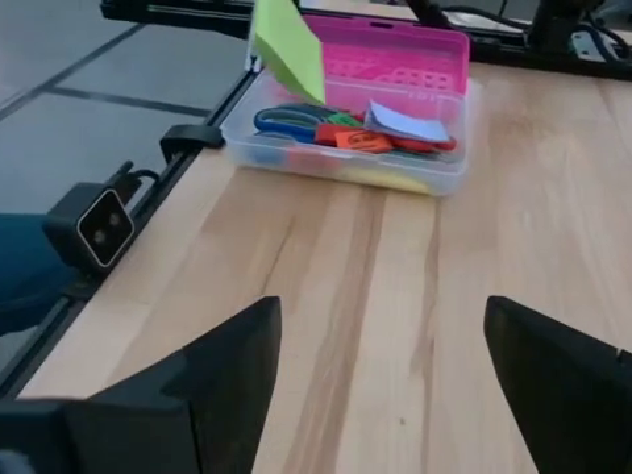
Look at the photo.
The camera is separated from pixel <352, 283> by 30.4 cm.
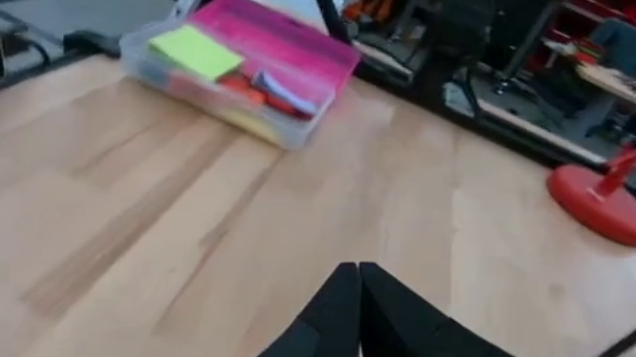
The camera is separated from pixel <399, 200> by 45.5 cm.
